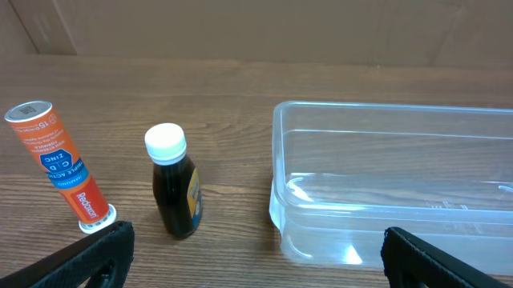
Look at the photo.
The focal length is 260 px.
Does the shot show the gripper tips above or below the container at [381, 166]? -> below
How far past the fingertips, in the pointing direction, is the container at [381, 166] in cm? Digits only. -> 19.8
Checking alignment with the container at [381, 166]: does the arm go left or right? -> right
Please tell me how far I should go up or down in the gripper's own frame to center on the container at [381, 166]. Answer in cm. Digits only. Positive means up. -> -8.9
